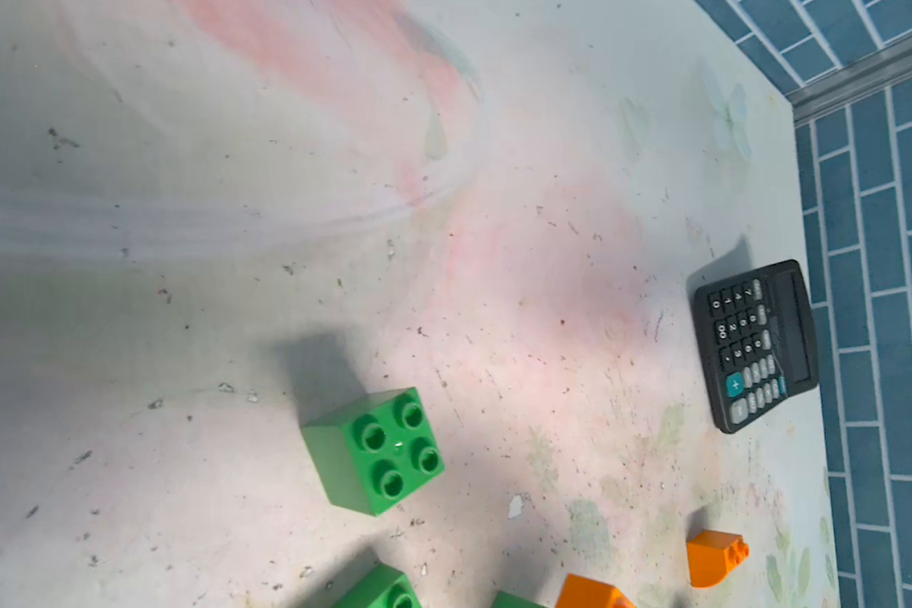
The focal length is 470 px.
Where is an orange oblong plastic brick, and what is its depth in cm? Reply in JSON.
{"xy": [718, 551], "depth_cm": 33.6}
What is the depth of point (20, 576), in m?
0.129
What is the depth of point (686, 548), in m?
0.352
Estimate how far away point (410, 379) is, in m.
0.212
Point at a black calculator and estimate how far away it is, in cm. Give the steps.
Pixel: (750, 312)
Edge pixels: (744, 273), (771, 408)
Size in the image = √((771 - 744)² + (408 - 273)²) = 138 px
Real size ≈ 11.6 cm
Depth = focal length · real size / size in the image = 470 · 11.6 / 138 = 39.5 cm
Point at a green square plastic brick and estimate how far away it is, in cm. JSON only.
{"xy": [372, 443], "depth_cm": 15.7}
